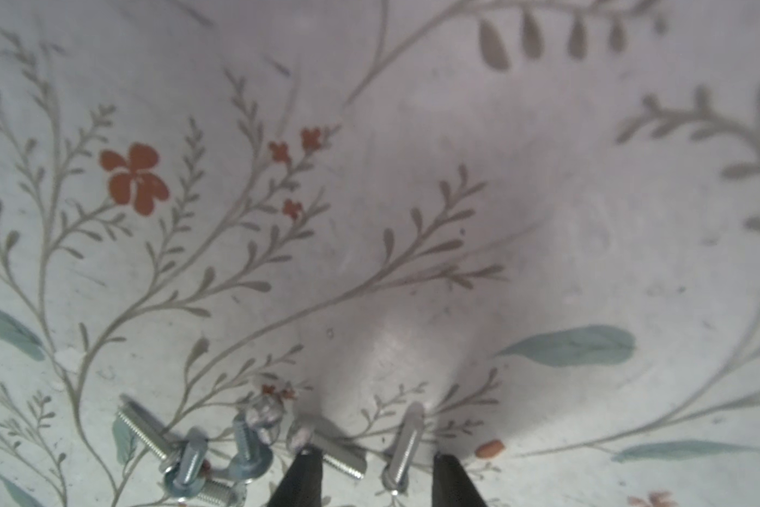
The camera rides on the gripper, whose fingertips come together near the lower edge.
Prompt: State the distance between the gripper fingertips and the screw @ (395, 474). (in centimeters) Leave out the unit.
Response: 0.6

